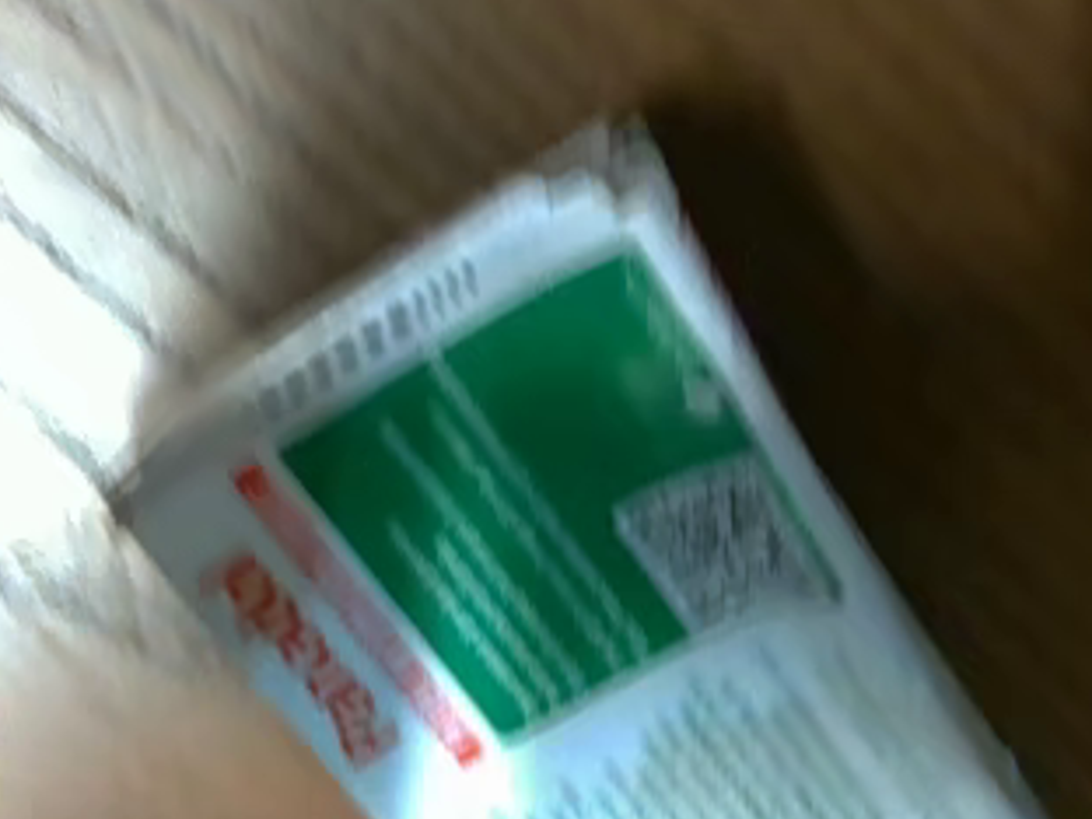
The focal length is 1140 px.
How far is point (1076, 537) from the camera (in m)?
0.12
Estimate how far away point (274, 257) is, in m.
0.11
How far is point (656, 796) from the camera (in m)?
0.10
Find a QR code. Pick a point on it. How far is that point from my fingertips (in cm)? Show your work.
Where the fingertips would meet: at (522, 724), depth ≈ 9.5 cm
QR code: at (712, 533), depth ≈ 8.9 cm
Forward = object depth - fingertip depth = 8.9 - 9.5 = -0.6 cm
Right of the fingertips ≈ 1.5 cm
Down from the fingertips ≈ -1.7 cm
Total distance = √(forward² + right² + down²) = √((-0.6)² + 1.5² + (-1.7)²) = 2.3 cm
